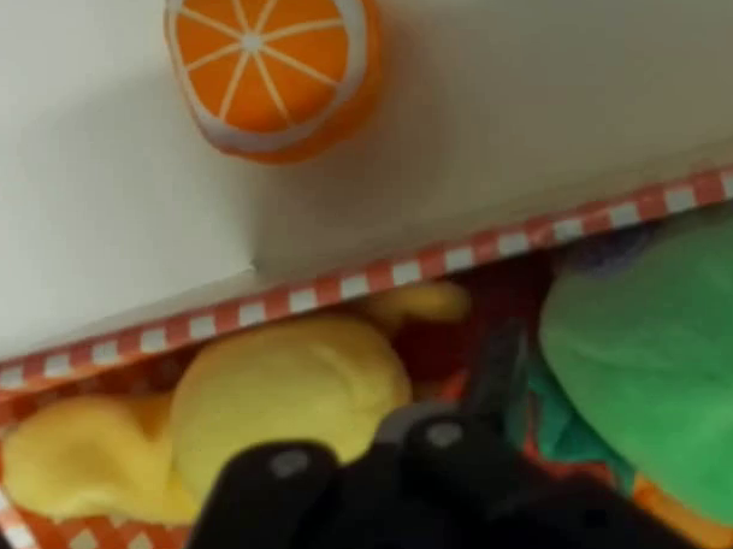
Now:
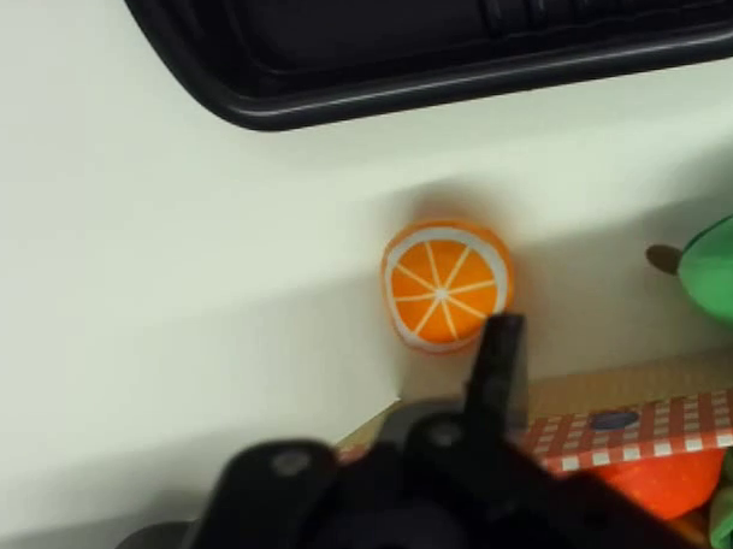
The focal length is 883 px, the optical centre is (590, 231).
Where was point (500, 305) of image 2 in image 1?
[356, 68]
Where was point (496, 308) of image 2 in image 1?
[350, 72]
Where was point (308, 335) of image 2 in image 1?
[107, 176]
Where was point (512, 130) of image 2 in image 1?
out of view
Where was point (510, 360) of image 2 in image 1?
on the gripper
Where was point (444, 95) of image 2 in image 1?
out of view
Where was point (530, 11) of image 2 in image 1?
out of view
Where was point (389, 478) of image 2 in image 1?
on the gripper
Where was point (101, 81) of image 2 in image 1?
out of view
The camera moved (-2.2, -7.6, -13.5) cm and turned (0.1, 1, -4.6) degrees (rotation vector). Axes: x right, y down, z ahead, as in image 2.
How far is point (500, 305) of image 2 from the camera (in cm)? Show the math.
Same point in image 1: (356, 68)
Lens distortion: small
Corrected for the turn = (356, 68) rotated by (-0.1, -1, 4.6) degrees = (353, 50)
Shift in y = 50 - 305 = -255 px
Pixels from centre = 50 - 231 = -181 px
Depth = (focal length * move down - pixels from centre * move ahead) / shift = (883 * (-7.6) - (-181) * (-13.5)) / (-255) = (-6710.8 - 2443.5) / (-255) = -9154.3 / (-255) = 35.9 cm
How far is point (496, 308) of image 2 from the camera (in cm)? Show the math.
Same point in image 1: (350, 72)
Lens distortion: small
Corrected for the turn = (350, 72) rotated by (-0.1, -1, 4.6) degrees = (347, 53)
Shift in y = 53 - 308 = -255 px
Pixels from centre = 53 - 231 = -178 px
Depth = (focal length * move down - pixels from centre * move ahead) / shift = (883 * (-7.6) - (-178) * (-13.5)) / (-255) = (-6710.8 - 2403) / (-255) = -9113.8 / (-255) = 35.7 cm
